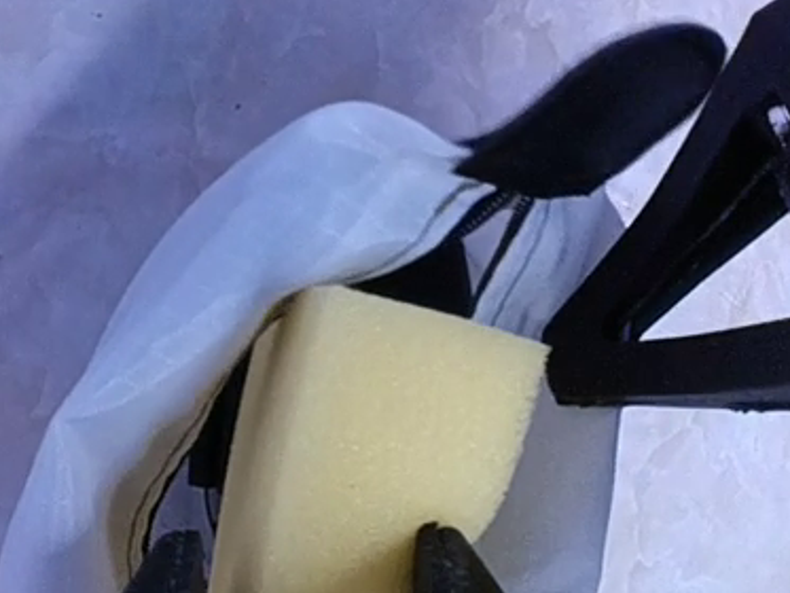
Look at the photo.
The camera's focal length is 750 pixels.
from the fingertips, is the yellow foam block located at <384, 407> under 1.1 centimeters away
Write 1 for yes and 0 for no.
0
